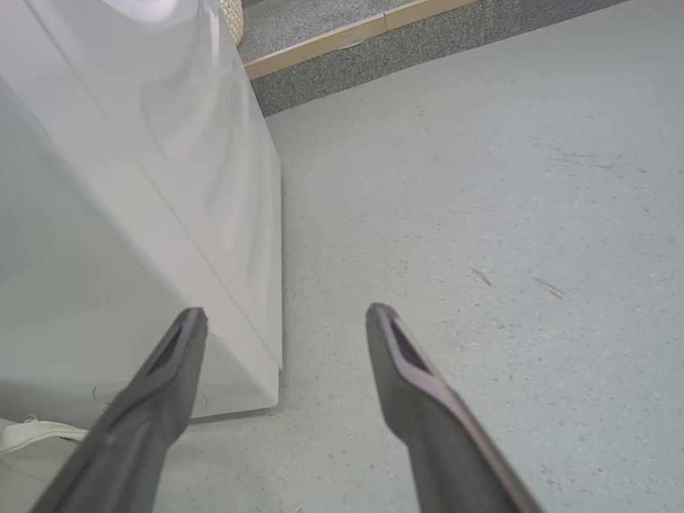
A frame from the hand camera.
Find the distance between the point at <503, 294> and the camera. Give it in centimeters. about 48.4 cm
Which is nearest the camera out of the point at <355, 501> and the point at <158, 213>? the point at <158, 213>
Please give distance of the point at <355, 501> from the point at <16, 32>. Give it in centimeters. about 42.0 cm
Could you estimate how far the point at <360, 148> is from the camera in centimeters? about 72.5 cm
